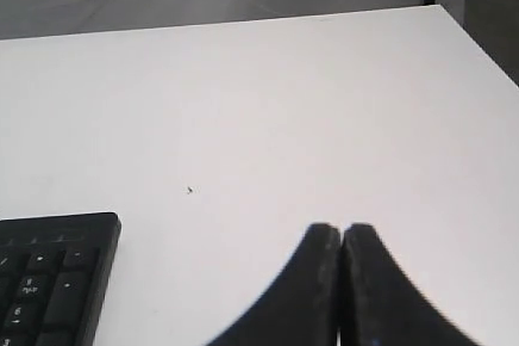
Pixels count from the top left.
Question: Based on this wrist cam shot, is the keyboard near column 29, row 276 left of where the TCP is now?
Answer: yes

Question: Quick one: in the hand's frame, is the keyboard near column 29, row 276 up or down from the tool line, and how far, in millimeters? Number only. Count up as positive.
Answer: -106

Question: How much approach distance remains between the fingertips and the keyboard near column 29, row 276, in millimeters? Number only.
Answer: 166

